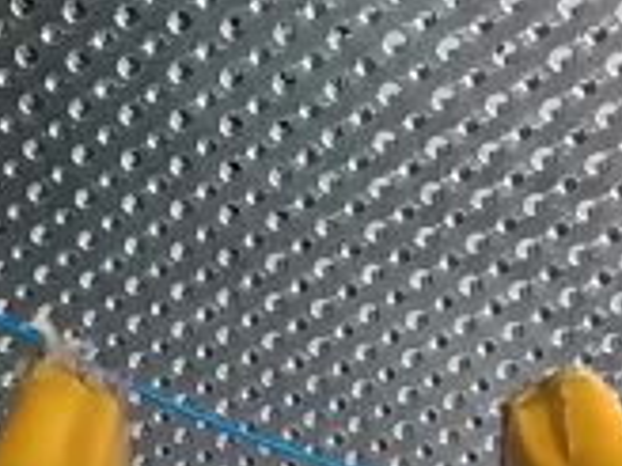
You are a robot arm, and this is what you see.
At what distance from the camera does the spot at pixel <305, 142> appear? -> 43.2 cm
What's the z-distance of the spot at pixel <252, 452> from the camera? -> 50.8 cm
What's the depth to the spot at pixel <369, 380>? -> 48.1 cm
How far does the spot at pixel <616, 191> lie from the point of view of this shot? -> 42.4 cm
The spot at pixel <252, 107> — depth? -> 42.8 cm
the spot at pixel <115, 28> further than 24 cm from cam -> yep
